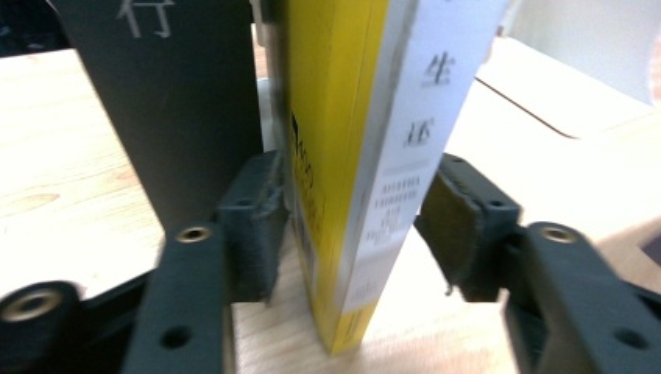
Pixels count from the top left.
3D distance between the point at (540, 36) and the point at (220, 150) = 12.4 in.
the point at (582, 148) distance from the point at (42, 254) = 11.7 in.
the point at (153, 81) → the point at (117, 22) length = 0.5 in.
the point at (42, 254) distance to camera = 5.9 in.
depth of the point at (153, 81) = 3.0 in.
